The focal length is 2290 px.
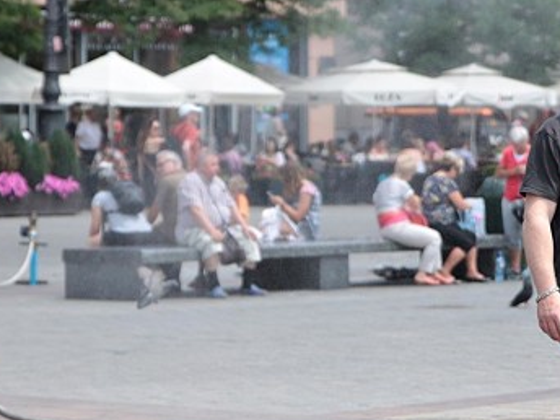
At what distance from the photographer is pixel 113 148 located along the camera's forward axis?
1488 inches

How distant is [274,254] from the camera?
66.4 feet

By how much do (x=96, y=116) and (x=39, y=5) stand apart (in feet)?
10.9

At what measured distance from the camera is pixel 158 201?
20.2m

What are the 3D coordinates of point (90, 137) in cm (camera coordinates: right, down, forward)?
(-333, -127, 4050)

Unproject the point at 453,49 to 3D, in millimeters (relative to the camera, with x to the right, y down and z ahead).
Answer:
(3587, -3324, 47236)

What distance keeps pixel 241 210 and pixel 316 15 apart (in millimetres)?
24697

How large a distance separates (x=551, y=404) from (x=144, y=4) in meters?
32.9

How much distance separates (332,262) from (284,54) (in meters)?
27.1

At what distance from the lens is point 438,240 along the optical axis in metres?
21.4

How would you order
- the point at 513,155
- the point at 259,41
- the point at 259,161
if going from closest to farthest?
1. the point at 513,155
2. the point at 259,161
3. the point at 259,41

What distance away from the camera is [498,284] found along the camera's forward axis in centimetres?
2124

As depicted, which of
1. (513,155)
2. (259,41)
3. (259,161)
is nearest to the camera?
(513,155)

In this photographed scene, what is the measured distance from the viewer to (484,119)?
5018 centimetres

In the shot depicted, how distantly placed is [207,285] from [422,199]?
10.8 ft

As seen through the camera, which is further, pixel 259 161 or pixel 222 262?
pixel 259 161

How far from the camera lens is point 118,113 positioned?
4648 centimetres

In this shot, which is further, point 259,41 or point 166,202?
point 259,41

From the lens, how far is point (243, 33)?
45241 millimetres

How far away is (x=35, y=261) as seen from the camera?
21.0 metres

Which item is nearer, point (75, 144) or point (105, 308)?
point (105, 308)

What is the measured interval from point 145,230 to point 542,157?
13105 millimetres

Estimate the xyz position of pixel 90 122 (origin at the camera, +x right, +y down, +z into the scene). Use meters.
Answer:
(-3.42, -1.57, 41.64)
